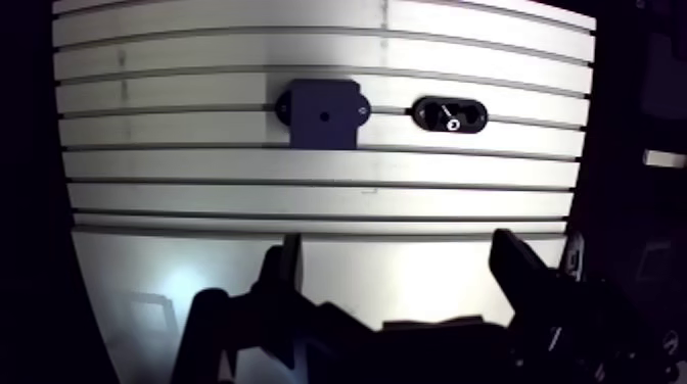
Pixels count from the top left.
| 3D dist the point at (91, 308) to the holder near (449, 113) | 66.6 cm |
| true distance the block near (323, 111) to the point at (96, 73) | 32.7 cm |
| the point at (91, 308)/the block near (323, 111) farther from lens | The point at (91, 308) |
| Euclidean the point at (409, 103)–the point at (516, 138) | 16.8 cm |
